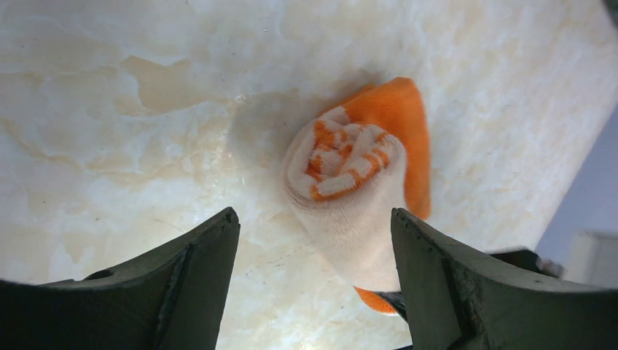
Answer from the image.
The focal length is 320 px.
If I'm looking through this camera, how far away is pixel 447,179 in centimetres? Reply in plain English.

Pixel 447,179 appears at a camera distance of 35.8 centimeters.

distance camera pixel 184,288
I need it in centimetres. Reply in plain English.

The camera is separated from pixel 184,288 by 8.6 centimeters.

From the camera, how far is pixel 495,101 in centimetres? Reply in plain English.

Pixel 495,101 sits 35.4 centimeters from the camera.

Which is the more faraway one, pixel 368,69 or pixel 468,278? Reply in plain English.

Depth comparison of pixel 368,69 and pixel 468,278: the farther is pixel 368,69.

How far is pixel 589,199 from me, looking through this camera in centimetres? Reply in plain English.

The distance between the lens and pixel 589,199 is 67.2 centimeters.

Need depth of pixel 362,58 from the camera. I need it in centimetres. Reply in plain English.

Measured from the camera, pixel 362,58 is 23.0 centimeters away.

